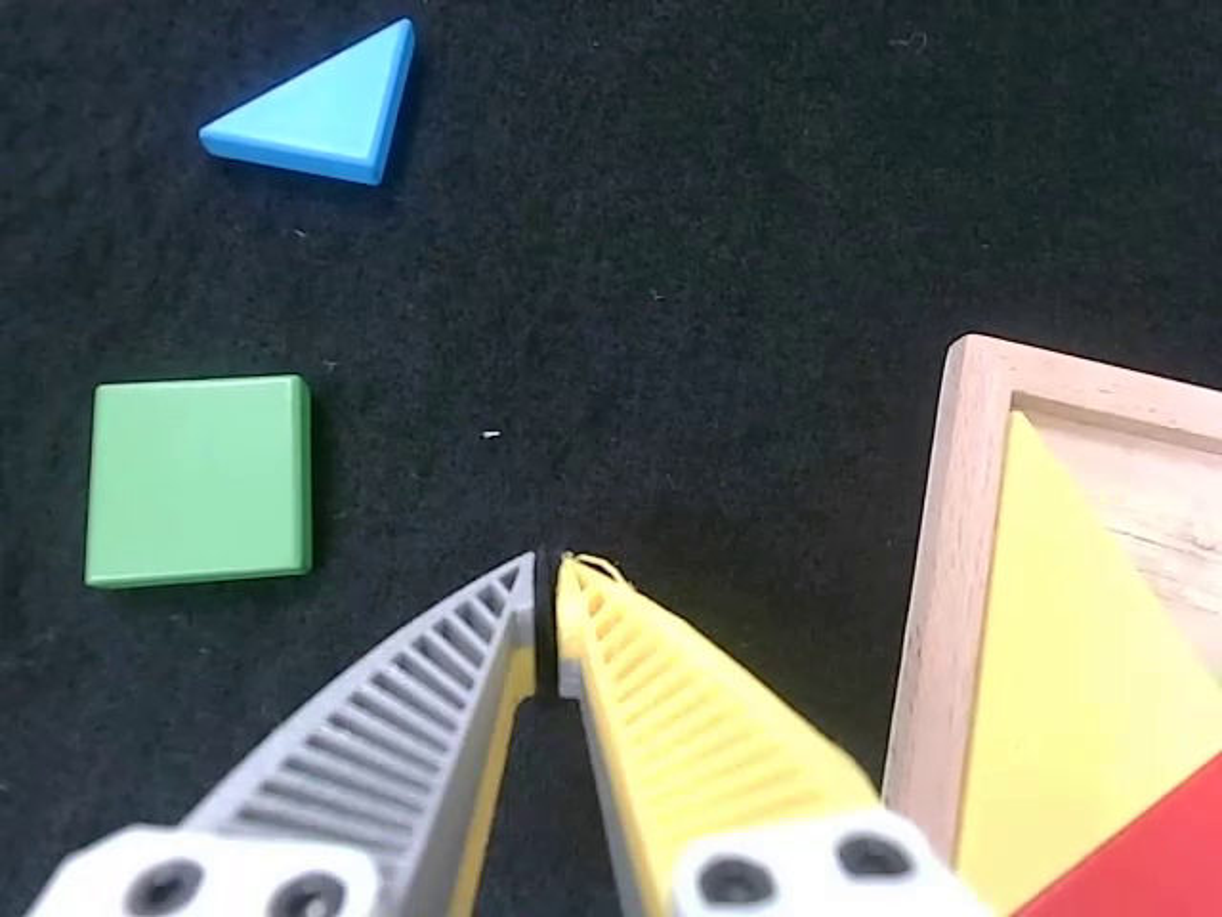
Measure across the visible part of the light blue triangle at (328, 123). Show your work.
Physical span ≈ 2.5 cm
Endpoints: (301, 73), (362, 184)
Apparent span = sqrt((362 - 301)^2 + (184 - 73)^2) = 127 px
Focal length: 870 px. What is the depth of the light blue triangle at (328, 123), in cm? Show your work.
Depth = focal length * physical span / apparent span = 870 * 2.5 / 127 = 17.1 cm
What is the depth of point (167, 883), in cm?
7.3
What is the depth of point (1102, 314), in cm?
17.7
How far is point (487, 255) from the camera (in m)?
0.173
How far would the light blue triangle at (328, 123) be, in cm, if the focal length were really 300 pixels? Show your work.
Depth = focal length * physical span / apparent span = 300 * 2.5 / 127 = 5.9 cm
